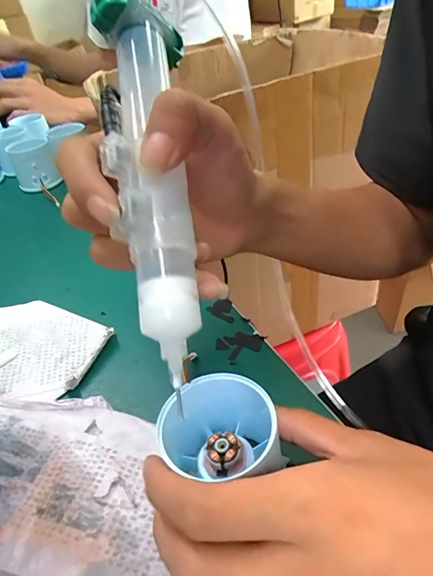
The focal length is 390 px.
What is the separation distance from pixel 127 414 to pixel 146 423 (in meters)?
0.01

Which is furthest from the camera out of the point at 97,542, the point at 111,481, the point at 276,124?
the point at 276,124

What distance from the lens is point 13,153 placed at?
0.47 meters

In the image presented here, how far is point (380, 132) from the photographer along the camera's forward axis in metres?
0.33

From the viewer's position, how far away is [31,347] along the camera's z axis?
0.932 feet

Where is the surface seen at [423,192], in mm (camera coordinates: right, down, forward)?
(159, -73, 301)

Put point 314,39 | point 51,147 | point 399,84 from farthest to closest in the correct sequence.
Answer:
point 314,39
point 51,147
point 399,84

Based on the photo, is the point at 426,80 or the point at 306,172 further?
the point at 306,172

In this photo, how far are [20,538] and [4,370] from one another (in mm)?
120

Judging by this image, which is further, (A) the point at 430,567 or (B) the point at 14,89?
(B) the point at 14,89

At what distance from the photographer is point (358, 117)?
1.442ft

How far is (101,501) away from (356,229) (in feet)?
0.83

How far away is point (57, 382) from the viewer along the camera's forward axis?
0.851 feet

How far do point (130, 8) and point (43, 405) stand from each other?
0.738 feet

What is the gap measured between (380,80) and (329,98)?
101 millimetres

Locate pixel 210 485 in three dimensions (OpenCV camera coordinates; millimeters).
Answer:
(-2, 71, 139)

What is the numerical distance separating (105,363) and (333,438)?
0.524 ft

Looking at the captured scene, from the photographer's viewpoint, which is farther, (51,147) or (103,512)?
(51,147)

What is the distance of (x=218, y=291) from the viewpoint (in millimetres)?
186

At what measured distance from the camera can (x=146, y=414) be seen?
230 mm

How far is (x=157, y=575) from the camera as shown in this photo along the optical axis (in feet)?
0.55

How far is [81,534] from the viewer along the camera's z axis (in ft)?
0.59

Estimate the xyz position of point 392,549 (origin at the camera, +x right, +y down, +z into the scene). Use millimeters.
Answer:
(56, 83, 124)
